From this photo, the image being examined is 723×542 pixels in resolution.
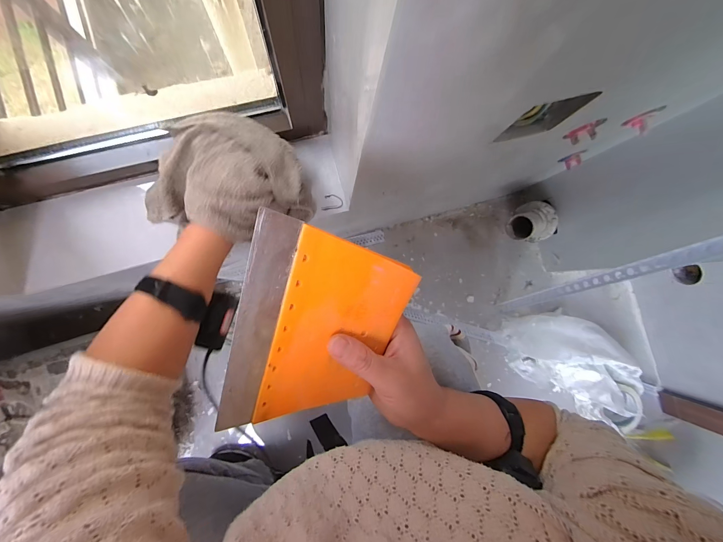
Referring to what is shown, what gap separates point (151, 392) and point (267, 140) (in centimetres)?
28.7

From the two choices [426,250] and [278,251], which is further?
[426,250]

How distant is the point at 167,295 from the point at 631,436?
1082 millimetres

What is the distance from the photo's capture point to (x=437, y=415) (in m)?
0.256

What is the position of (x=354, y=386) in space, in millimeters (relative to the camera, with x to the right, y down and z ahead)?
(-6, 99, 262)

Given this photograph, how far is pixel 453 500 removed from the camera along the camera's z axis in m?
0.243

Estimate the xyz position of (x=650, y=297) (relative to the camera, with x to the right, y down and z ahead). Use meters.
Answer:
(0.780, 0.071, 0.827)

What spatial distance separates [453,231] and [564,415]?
0.501m

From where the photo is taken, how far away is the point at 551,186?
2.334 feet

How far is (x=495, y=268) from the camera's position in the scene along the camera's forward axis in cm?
77.5

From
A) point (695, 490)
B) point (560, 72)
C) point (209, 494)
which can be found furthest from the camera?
point (695, 490)

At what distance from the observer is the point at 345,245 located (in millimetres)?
194

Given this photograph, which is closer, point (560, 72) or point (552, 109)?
point (552, 109)

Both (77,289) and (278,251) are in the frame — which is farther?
(77,289)

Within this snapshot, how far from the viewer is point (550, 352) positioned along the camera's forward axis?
0.715m

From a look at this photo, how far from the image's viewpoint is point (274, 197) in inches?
14.70

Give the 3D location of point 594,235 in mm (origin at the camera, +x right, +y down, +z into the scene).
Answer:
(494, -74, 648)

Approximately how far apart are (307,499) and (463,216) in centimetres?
69.5

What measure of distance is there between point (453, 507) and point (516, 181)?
2.222 ft

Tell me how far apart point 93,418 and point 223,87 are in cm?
46.1

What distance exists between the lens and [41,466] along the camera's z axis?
0.199m

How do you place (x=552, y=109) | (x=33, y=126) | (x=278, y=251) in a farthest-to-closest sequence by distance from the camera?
(x=33, y=126) → (x=552, y=109) → (x=278, y=251)

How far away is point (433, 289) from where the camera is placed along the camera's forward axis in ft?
2.485
